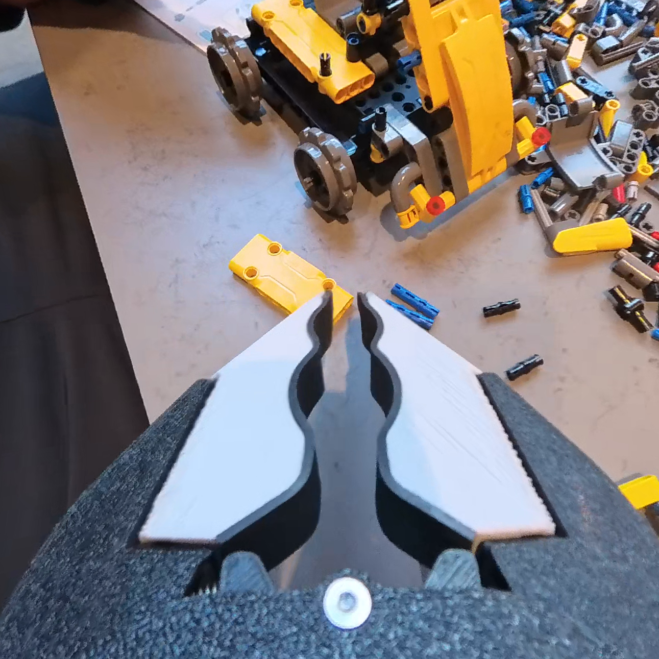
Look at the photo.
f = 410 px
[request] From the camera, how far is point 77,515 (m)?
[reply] 0.067 m
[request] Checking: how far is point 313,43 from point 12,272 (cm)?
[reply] 25.2 cm
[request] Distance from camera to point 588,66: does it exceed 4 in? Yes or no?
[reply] yes
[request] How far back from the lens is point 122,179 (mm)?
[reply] 225 mm
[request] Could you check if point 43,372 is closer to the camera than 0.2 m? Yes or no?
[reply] no
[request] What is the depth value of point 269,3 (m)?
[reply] 0.212 m
